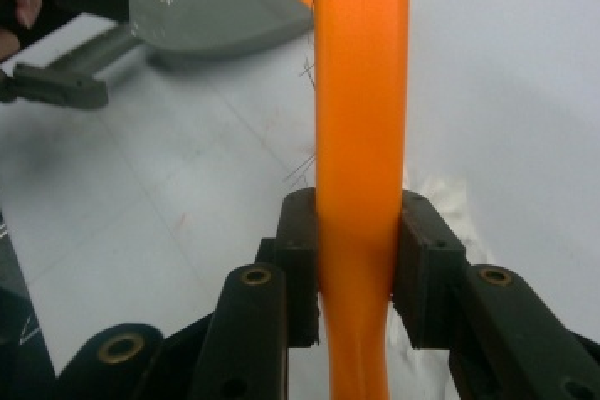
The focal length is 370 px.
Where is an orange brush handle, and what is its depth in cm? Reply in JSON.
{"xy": [362, 22], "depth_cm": 7.9}
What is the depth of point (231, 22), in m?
0.331
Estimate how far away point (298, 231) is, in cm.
8.3
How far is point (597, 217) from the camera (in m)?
0.207
